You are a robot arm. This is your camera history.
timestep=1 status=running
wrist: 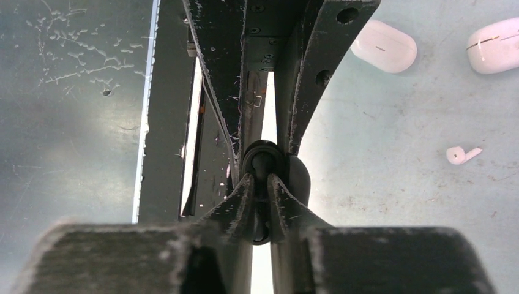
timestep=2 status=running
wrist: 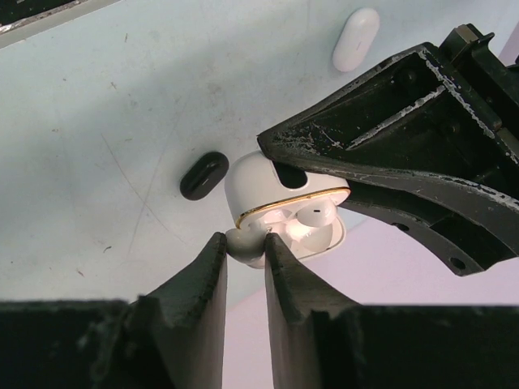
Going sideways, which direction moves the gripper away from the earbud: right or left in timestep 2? Left
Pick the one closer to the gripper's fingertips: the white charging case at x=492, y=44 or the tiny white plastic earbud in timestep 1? The tiny white plastic earbud
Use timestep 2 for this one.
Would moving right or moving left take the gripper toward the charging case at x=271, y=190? Right
